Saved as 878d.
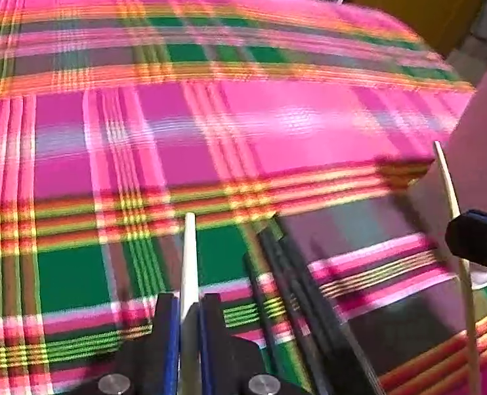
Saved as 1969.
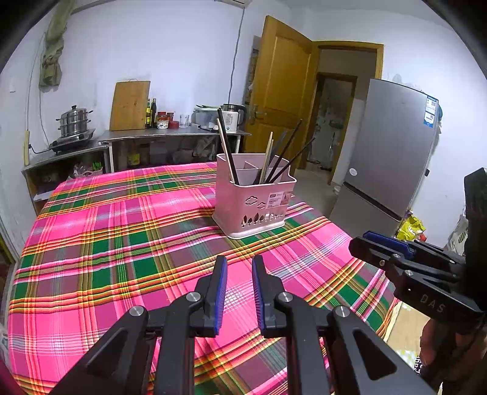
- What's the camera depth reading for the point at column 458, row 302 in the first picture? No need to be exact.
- Around 242 mm
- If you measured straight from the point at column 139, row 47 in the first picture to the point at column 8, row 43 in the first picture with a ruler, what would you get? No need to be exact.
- Around 123 mm
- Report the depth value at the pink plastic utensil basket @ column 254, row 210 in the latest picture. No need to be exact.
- Around 351 mm
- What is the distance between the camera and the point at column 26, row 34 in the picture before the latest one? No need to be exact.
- Around 316 mm
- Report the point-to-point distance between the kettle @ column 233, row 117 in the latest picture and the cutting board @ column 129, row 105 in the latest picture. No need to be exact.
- Around 893 mm
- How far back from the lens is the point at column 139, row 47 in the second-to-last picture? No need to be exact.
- Around 333 mm
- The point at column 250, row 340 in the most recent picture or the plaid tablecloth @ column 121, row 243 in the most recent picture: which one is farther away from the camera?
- The plaid tablecloth @ column 121, row 243 in the most recent picture
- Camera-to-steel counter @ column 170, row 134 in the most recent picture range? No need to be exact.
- Around 1169 mm
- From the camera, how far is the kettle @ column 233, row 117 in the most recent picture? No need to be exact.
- Around 1331 mm
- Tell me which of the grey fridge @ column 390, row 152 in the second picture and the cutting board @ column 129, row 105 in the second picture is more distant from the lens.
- The cutting board
